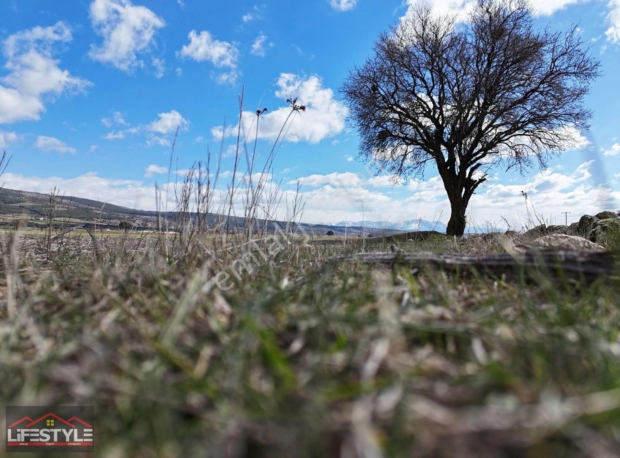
How far away does the rock at (567, 242) sit from the point where this was shot?
1) 2.88 meters
2) 1.62 meters
3) 0.91 meters
1
